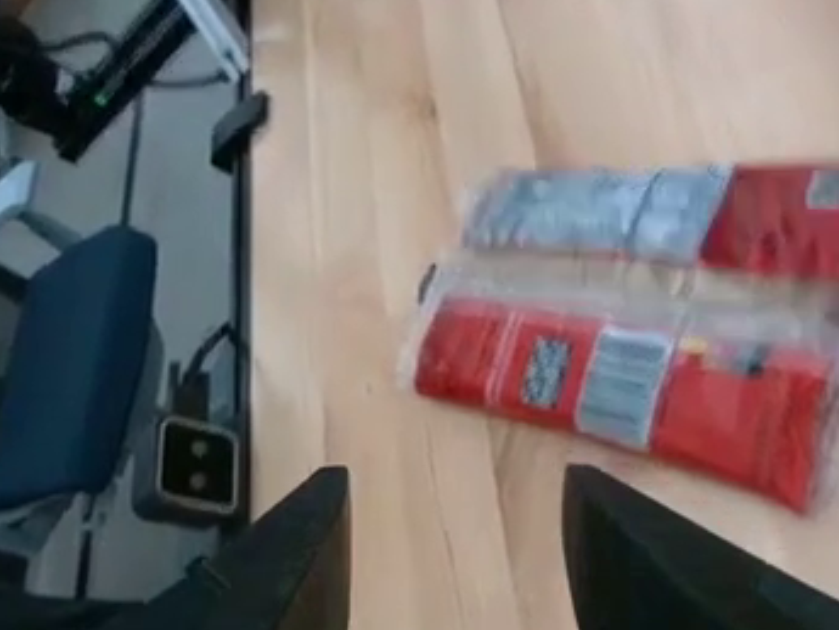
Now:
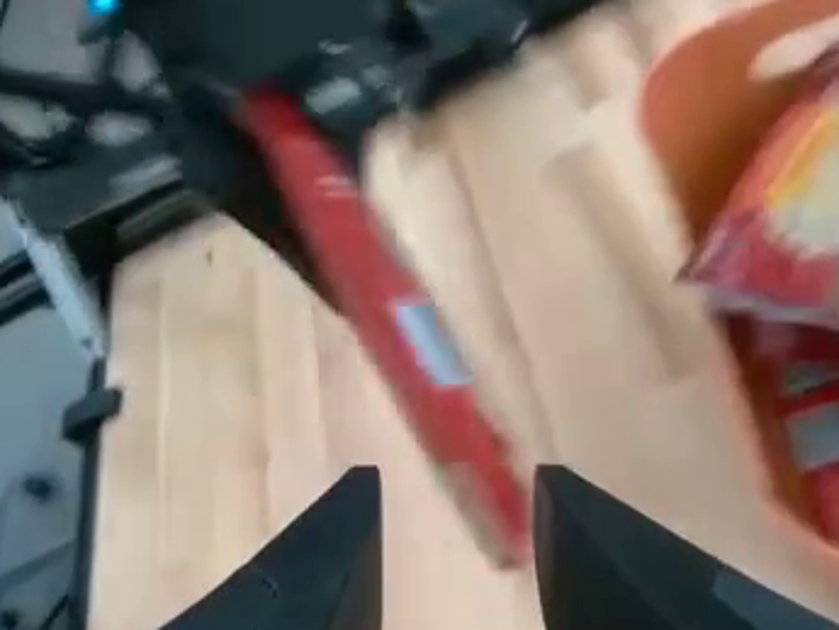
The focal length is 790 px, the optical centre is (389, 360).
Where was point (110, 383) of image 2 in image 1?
[256, 91]
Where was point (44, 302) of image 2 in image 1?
[187, 29]
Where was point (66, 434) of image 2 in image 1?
[217, 157]
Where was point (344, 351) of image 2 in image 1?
out of view
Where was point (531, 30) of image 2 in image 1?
out of view
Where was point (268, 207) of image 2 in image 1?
out of view
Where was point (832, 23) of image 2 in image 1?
out of view
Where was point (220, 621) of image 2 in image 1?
on the gripper
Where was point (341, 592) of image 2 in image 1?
on the gripper
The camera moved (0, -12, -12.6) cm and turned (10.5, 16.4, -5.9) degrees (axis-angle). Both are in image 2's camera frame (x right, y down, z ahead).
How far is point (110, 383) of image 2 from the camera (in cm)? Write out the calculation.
In image 1: (256, 91)
Lens distortion: small
Corrected for the turn = (256, 91) rotated by (-10.5, -16.4, 5.9) degrees = (41, 205)
Parallax in y = 205 - 383 = -178 px
Pixels from centre = 205 - 360 = -155 px
Depth = (focal length * move down - pixels from centre * move ahead) / parallax = (790 * (-12) - (-155) * (-12.6)) / (-178) = (-9480 - 1953) / (-178) = -11433 / (-178) = 64.2 cm
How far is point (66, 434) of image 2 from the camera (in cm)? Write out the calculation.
In image 1: (217, 157)
Lens distortion: small
Corrected for the turn = (217, 157) rotated by (-10.5, -16.4, 5.9) degrees = (-16, 263)
Parallax in y = 263 - 434 = -171 px
Pixels from centre = 263 - 360 = -97 px
Depth = (focal length * move down - pixels from centre * move ahead) / parallax = (790 * (-12) - (-97) * (-12.6)) / (-171) = (-9480 - 1222.2) / (-171) = -10702.2 / (-171) = 62.6 cm
